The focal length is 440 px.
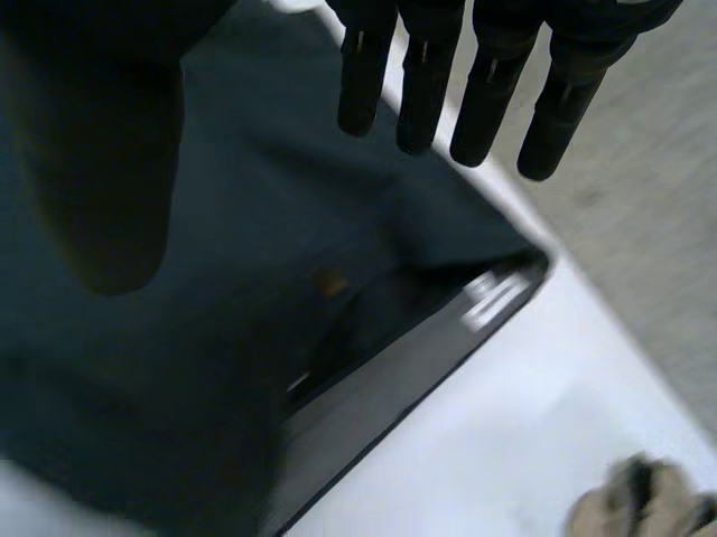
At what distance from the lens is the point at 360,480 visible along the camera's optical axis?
0.243 metres

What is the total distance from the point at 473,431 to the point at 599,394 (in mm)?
212

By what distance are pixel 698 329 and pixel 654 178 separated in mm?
191

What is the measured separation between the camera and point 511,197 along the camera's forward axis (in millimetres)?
627

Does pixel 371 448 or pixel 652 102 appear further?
pixel 652 102

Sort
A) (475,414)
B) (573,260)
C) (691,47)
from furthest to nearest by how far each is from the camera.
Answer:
(573,260)
(691,47)
(475,414)

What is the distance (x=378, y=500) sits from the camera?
0.795 feet

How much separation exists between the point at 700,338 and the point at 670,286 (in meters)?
0.069

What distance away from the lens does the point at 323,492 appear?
0.227 m

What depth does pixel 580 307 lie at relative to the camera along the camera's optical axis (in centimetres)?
54.6

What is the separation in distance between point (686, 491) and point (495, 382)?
6.00 inches

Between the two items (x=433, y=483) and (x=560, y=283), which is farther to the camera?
(x=560, y=283)

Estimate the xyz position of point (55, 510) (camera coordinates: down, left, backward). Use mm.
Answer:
(93, 113, -166)

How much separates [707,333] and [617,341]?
3.82 inches

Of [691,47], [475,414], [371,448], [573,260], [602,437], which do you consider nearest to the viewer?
[371,448]

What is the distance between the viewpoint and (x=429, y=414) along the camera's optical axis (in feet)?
0.979

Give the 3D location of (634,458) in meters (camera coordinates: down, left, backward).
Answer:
(0.160, -0.231, -0.361)

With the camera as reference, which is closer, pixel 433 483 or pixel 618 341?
pixel 433 483

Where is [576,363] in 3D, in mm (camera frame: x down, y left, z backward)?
(102, -230, -454)

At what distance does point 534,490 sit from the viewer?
314mm

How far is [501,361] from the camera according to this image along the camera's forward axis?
1.243ft

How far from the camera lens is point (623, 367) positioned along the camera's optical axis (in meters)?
0.516

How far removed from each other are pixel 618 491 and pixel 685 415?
28.9 centimetres
